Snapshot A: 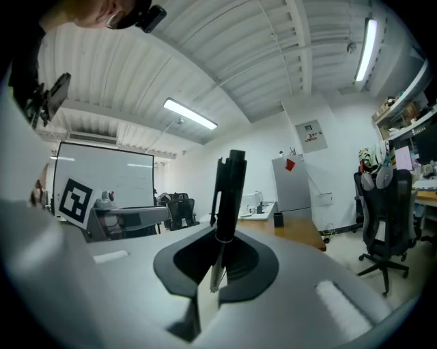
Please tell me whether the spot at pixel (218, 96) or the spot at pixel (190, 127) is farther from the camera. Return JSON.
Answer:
{"result": "spot at pixel (190, 127)"}
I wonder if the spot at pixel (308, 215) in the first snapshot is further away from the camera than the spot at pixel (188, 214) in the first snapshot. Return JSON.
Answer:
{"result": false}
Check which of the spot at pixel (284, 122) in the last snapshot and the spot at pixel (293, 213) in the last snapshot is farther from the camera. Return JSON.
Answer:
{"result": "spot at pixel (284, 122) in the last snapshot"}
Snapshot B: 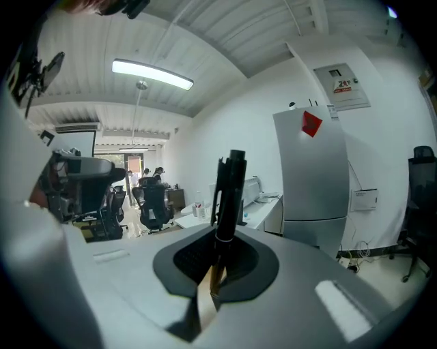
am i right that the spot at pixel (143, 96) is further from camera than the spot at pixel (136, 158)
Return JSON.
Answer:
{"result": false}
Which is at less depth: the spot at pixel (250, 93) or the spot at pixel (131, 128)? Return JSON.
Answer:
{"result": "spot at pixel (250, 93)"}
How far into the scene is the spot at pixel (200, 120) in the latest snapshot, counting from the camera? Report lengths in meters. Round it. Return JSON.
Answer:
{"result_m": 2.3}
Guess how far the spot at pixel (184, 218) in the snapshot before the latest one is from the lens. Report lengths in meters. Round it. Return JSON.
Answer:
{"result_m": 1.8}
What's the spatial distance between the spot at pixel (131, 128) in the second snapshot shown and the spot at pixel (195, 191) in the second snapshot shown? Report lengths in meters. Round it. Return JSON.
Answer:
{"result_m": 3.0}
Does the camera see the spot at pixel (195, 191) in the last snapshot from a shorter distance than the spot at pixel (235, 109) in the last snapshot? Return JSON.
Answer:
{"result": false}
